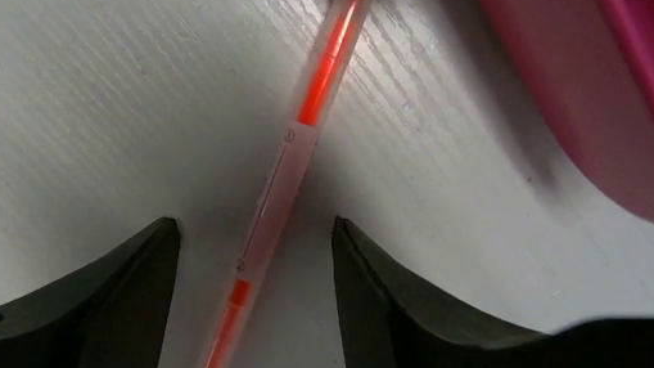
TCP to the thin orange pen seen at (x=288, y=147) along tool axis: 0.013 m
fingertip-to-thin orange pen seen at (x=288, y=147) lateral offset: Right by 0.010 m
